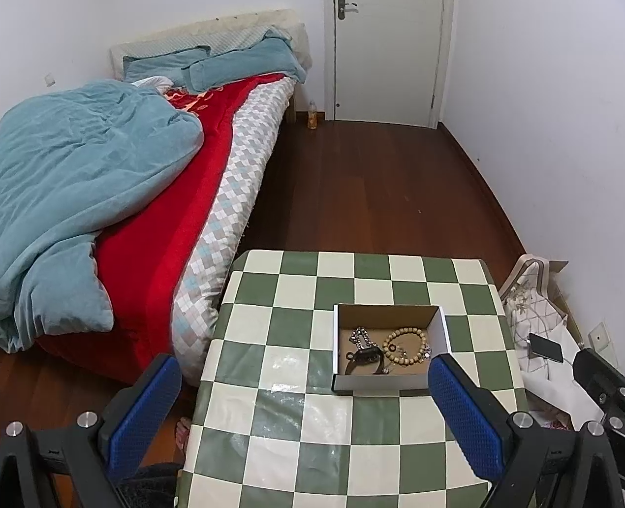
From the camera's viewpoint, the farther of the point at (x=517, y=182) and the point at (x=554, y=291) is the point at (x=517, y=182).
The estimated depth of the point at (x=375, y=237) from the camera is 4 feet.
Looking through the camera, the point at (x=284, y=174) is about 5 feet away.
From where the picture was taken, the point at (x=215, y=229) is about 2 feet away.
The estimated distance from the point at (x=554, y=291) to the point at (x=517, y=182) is 2 feet.
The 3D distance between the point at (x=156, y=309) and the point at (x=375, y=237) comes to 3 feet.
